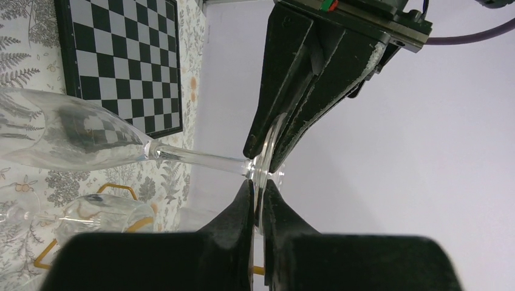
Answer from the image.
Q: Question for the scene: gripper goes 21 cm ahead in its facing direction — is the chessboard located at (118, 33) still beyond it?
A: Yes.
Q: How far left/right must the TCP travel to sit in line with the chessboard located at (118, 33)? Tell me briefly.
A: Estimate: 24.2 cm left.
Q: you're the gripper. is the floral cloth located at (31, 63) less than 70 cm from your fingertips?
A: Yes.
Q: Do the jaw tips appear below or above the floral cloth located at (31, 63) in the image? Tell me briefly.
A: The jaw tips appear below the floral cloth located at (31, 63) in the image.
